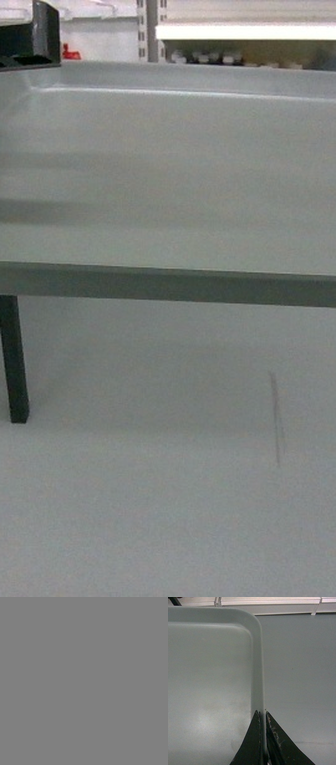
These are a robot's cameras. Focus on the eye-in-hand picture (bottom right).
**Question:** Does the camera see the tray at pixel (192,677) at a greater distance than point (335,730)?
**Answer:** Nope.

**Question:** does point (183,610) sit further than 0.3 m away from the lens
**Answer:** Nope.

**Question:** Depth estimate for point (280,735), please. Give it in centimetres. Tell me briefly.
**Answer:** The distance from the camera to point (280,735) is 7.4 cm.

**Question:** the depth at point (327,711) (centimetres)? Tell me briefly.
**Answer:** From where the picture was taken, point (327,711) is about 95.6 cm away.

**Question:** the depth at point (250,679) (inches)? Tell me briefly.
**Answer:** Point (250,679) lies at roughly 4.9 in from the camera.

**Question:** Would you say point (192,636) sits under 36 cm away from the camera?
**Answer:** Yep.

